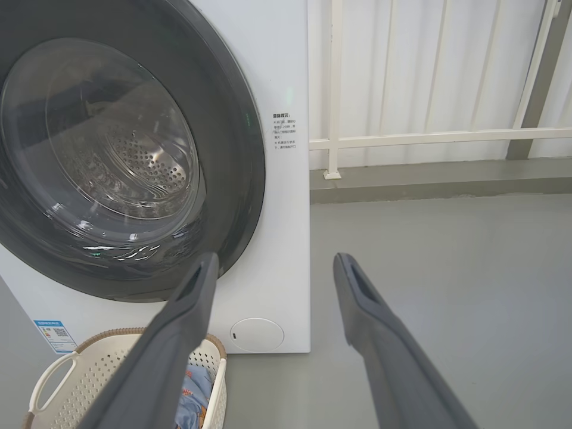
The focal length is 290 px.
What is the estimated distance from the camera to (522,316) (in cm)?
68.9

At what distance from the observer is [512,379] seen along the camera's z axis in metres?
0.56

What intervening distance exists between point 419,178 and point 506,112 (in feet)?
1.39

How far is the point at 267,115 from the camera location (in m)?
0.38

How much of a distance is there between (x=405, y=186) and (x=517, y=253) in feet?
1.41

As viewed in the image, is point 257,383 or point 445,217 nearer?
point 257,383

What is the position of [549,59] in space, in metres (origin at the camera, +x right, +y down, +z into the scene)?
(0.954, -0.562, 1.083)

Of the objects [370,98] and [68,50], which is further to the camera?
[370,98]

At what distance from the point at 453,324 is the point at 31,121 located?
88.2 cm

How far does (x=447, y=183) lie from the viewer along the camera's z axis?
3.910ft

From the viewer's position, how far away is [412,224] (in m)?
1.07

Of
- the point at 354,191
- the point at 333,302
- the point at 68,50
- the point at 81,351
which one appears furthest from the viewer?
the point at 354,191

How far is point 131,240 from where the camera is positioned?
48.1 centimetres

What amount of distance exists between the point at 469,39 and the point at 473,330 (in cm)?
100.7

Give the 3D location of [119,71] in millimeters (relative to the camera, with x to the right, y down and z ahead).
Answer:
(-213, -183, 359)

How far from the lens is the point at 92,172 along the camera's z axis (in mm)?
452

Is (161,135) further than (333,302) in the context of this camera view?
No

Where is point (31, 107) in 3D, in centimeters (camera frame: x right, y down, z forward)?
(-36.1, -15.3, 38.4)

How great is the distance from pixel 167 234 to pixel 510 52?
134.7 centimetres

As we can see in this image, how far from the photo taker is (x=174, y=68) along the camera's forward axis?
0.32 m

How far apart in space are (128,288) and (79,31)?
14.43 inches

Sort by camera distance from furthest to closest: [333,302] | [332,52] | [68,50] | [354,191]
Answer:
[354,191], [332,52], [333,302], [68,50]

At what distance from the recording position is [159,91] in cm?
37.3
